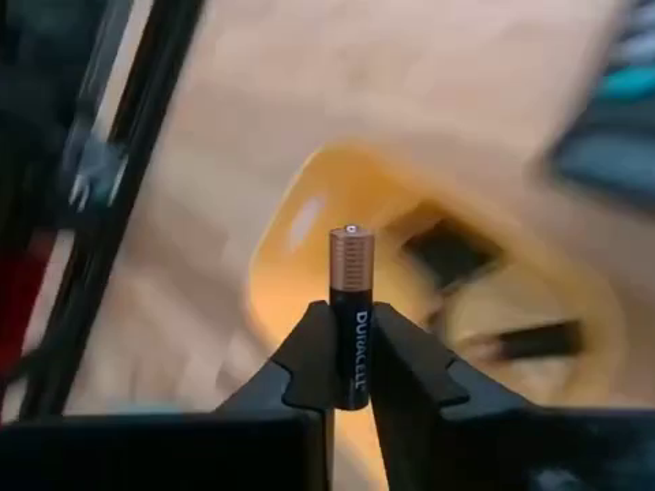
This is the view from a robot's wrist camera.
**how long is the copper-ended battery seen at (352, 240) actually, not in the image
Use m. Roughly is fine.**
About 0.04 m.

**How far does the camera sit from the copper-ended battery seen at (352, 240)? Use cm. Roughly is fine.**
About 10 cm.

